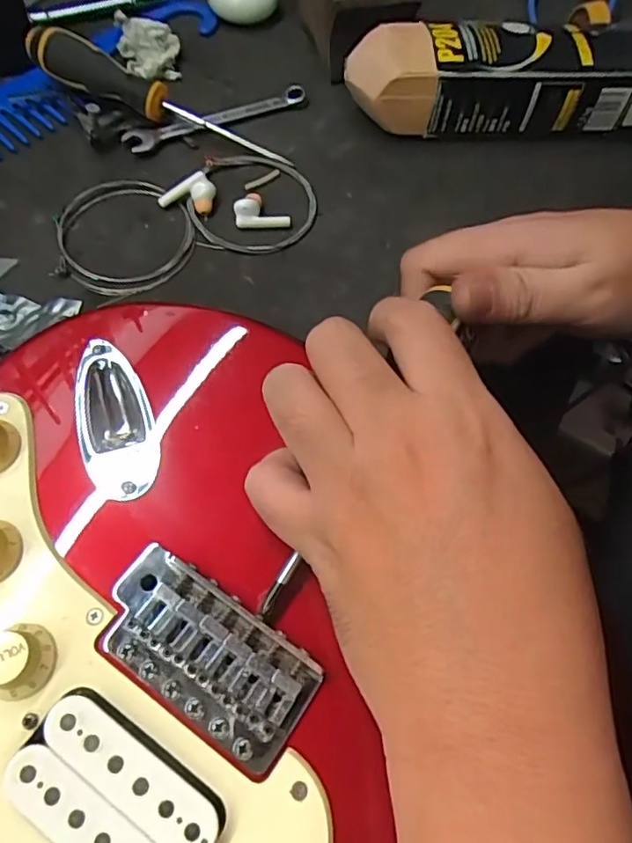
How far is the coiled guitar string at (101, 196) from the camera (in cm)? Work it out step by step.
Opposite edges: (56, 239), (196, 239)
Actual span across the view ≈ 8.6 cm
Span in the image = 196 - 56 = 140 px
Focal length ≈ 580 px
Depth = focal length * actual span / span in the image = 580 * 8.6 / 140 = 35.6 cm
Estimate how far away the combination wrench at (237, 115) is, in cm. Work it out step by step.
Opposite edges: (123, 144), (306, 95)
Actual span across the view ≈ 13.2 cm
Span in the image = sqrt((306 - 123)^2 + (144 - 95)^2) = 189 px
Depth = focal length * actual span / span in the image = 580 * 13.2 / 189 = 40.5 cm
